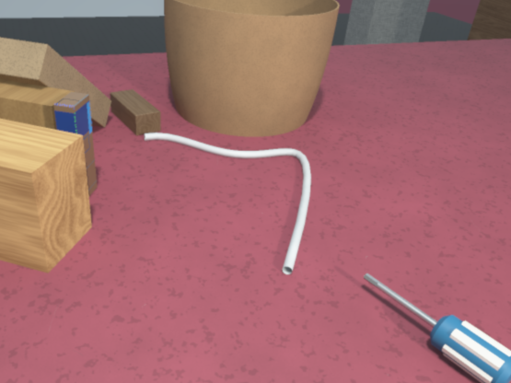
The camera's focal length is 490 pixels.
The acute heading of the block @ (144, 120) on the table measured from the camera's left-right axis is 55°.
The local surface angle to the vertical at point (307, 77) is 6°.
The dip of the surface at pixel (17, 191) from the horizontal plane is 90°.
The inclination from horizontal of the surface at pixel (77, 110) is 90°.
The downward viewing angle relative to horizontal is 31°.
